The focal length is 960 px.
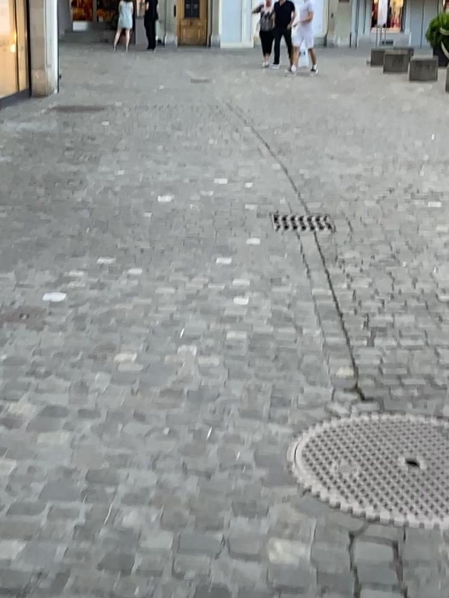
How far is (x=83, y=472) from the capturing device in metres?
2.78

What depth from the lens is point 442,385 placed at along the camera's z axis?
352 centimetres

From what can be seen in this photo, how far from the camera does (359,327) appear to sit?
414 centimetres

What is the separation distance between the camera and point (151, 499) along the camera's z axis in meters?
2.65

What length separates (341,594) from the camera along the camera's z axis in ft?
7.46

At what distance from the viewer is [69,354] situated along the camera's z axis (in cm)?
369

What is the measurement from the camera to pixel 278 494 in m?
2.72

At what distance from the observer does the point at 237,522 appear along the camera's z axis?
256 cm

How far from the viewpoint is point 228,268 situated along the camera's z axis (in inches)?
194
